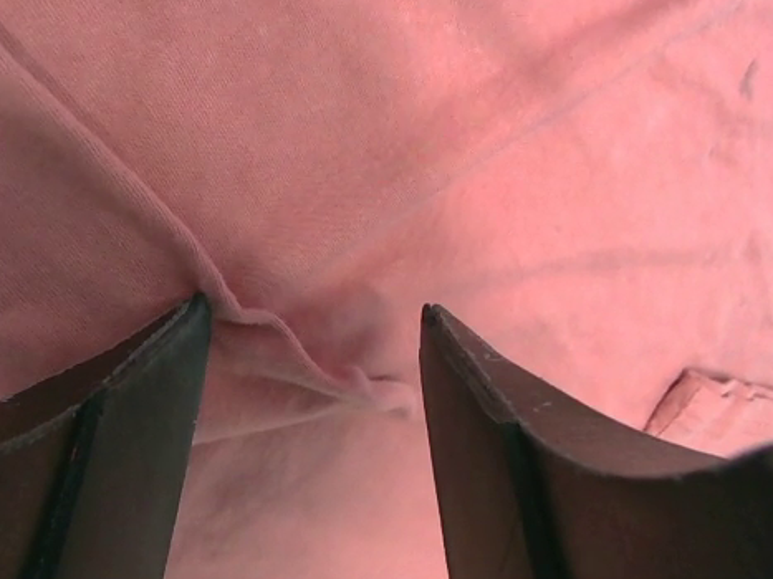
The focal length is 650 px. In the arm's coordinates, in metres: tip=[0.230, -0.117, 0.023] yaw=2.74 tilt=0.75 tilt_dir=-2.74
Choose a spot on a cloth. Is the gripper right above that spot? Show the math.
Cloth: at (533, 85)
Spot straight below the gripper: (286, 296)
Gap right in the image ≈ 0.079 m
Gap up in the image ≈ 0.045 m
Image right, in the arm's axes = (cos(yaw), sin(yaw)) = (cos(2.74), sin(2.74)) = (-0.920, 0.391)
Image up, in the arm's axes = (-sin(yaw), cos(yaw)) = (-0.391, -0.920)
Move = gap right × image right + gap up × image up = 0.079 × (-0.920, 0.391) + 0.045 × (-0.391, -0.920) = (-0.090, -0.011) m
New position = tip + move = (0.230, -0.117) + (-0.090, -0.011) = (0.140, -0.128) m
Distance to move = √((-0.090)² + (-0.011)²) = 0.091 m
Lined up (within 0.02 m)? 0.091 ≥ 0.02, so no
